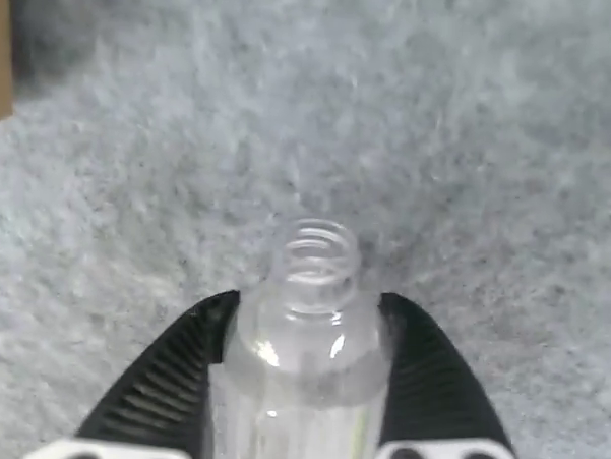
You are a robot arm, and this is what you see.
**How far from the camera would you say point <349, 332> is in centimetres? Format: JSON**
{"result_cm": 12.3}

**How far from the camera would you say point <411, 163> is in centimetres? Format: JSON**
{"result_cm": 11.2}

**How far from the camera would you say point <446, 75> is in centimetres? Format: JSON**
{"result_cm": 10.2}

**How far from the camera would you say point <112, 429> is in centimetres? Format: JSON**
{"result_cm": 8.1}

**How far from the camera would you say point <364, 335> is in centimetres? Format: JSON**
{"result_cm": 12.3}

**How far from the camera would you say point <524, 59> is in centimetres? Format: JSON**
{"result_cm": 9.8}

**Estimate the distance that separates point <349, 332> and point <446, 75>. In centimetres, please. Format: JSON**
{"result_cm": 6.8}

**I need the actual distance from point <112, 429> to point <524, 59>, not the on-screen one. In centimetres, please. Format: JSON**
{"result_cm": 10.9}

